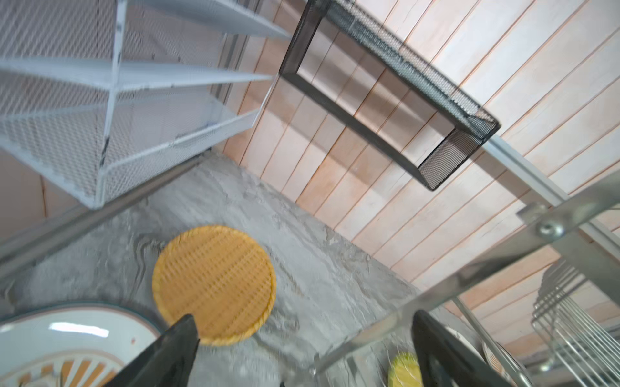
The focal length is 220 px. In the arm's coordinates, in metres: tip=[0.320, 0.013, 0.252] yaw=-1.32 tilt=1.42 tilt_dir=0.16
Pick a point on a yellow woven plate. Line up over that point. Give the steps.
Yellow woven plate: at (214, 274)
Where the gripper would land: below the picture
Offset right in the picture ≈ -0.019 m
Offset up in the picture ≈ 0.162 m
Picture right, in the arm's axes = (cos(yaw), sin(yaw)) = (cos(-1.32), sin(-1.32)) = (0.248, -0.969)
Picture up, in the arm's axes = (-sin(yaw), cos(yaw)) = (0.969, 0.248)
Move = offset right × picture right + offset up × picture up = -0.019 × (0.248, -0.969) + 0.162 × (0.969, 0.248) = (0.152, 0.059) m
Goal = tip + move = (0.320, 0.013) + (0.152, 0.059) = (0.472, 0.072) m
Distance to move = √(0.152² + 0.059²) = 0.163 m
Lined up before moving (within 0.02 m)? 0.163 ≥ 0.02, so no
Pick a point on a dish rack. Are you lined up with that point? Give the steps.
Dish rack: at (143, 51)
Where the gripper would land: below the picture
Offset right in the picture ≈ -0.212 m
Offset up in the picture ≈ 0.289 m
Picture right, in the arm's axes = (cos(yaw), sin(yaw)) = (cos(-1.32), sin(-1.32)) = (0.248, -0.969)
Picture up, in the arm's axes = (-sin(yaw), cos(yaw)) = (0.969, 0.248)
Move = offset right × picture right + offset up × picture up = -0.212 × (0.248, -0.969) + 0.289 × (0.969, 0.248) = (0.227, 0.277) m
Goal = tip + move = (0.320, 0.013) + (0.227, 0.277) = (0.547, 0.290) m
Distance to move = √(0.227² + 0.277²) = 0.358 m
Lined up (within 0.02 m)? 0.358 ≥ 0.02, so no
